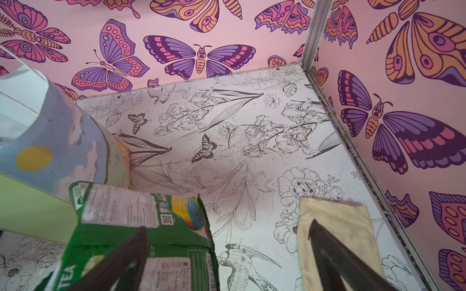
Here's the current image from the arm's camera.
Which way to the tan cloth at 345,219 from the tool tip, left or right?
right
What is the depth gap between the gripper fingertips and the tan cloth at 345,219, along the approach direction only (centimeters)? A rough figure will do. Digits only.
16
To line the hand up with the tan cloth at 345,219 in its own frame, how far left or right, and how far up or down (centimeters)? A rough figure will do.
right by 22, then down by 18
